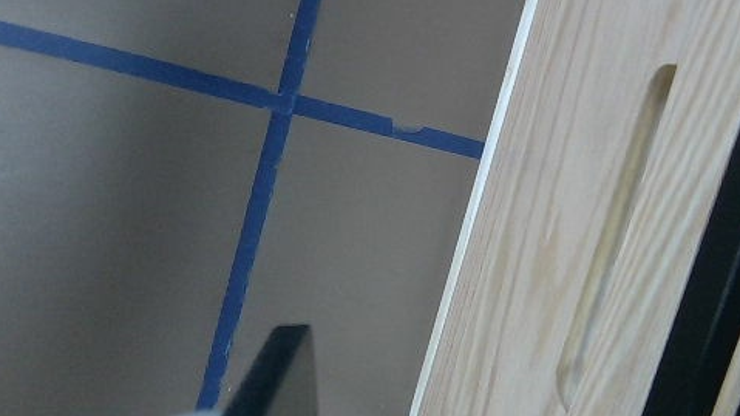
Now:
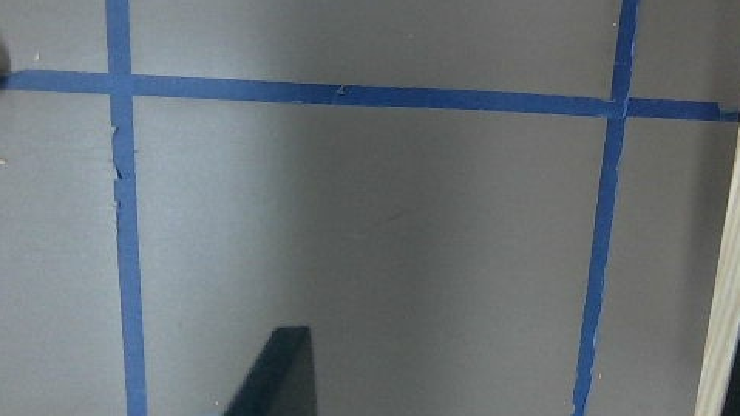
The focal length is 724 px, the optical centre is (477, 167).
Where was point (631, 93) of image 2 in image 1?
[300, 90]
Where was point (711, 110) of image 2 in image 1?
[384, 125]
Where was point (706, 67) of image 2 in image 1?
[384, 80]
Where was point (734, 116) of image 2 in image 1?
[409, 137]
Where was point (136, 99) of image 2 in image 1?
out of view
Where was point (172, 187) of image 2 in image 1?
out of view
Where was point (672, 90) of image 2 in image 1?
[345, 97]
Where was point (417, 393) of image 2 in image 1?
[8, 381]
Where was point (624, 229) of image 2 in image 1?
[277, 233]
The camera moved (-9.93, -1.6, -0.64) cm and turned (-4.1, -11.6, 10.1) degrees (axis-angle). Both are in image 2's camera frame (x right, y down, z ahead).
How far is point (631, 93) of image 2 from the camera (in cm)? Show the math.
In image 1: (300, 90)
Lens distortion: small
Corrected for the turn = (300, 90) rotated by (4.1, 11.6, -10.1) degrees = (433, 59)
Shift in x = 433 - 631 = -198 px
Pixels from centre = 433 - 477 = -44 px
Depth = (focal length · move right - pixels from centre · move ahead) / shift = (724 · (-9.93) - (-44) · (-0.64)) / (-198) = (-7189.32 - 28.16) / (-198) = -7217.48 / (-198) = 36.5 cm
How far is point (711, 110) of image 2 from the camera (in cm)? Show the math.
In image 1: (384, 125)
Lens distortion: small
Corrected for the turn = (384, 125) rotated by (4.1, 11.6, -10.1) degrees = (520, 77)
Shift in x = 520 - 711 = -191 px
Pixels from centre = 520 - 477 = 43 px
Depth = (focal length · move right - pixels from centre · move ahead) / shift = (724 · (-9.93) - 43 · (-0.64)) / (-191) = (-7189.32 - (-27.52)) / (-191) = -7161.8 / (-191) = 37.5 cm
